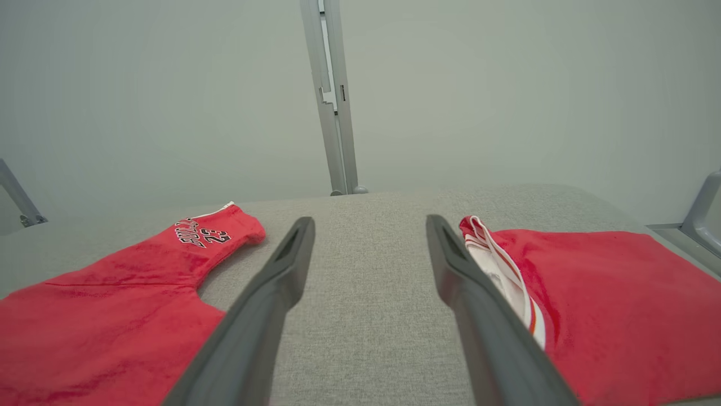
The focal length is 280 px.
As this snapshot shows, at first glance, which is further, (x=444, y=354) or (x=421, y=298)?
(x=421, y=298)

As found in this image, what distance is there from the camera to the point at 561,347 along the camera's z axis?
0.177m

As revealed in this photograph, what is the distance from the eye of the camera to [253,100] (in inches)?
26.18

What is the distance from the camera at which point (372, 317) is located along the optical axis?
0.237 metres

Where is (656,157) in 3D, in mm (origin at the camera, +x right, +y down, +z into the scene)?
(759, -115, 681)

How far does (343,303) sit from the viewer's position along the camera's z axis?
0.252m

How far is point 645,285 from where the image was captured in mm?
208

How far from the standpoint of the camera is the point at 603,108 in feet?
2.085

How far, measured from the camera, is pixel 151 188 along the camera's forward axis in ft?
2.602

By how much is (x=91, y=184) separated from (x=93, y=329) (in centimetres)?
84.0

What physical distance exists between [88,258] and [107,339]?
8.60 inches

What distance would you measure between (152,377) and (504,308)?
244 mm

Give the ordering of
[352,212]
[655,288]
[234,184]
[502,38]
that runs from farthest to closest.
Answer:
1. [234,184]
2. [502,38]
3. [352,212]
4. [655,288]

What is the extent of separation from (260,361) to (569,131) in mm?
831

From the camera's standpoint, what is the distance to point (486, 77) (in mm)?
623

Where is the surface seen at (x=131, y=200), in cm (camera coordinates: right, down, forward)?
(-68.3, -0.5, 81.5)

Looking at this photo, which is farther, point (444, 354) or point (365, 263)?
point (365, 263)

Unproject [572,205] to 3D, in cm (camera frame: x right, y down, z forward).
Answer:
(29.5, 0.5, 38.2)

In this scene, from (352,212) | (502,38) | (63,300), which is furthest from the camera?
(502,38)

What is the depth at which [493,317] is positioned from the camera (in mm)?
66

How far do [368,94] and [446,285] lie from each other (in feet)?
2.084

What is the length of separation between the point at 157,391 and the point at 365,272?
0.186 m

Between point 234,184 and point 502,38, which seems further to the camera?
point 234,184
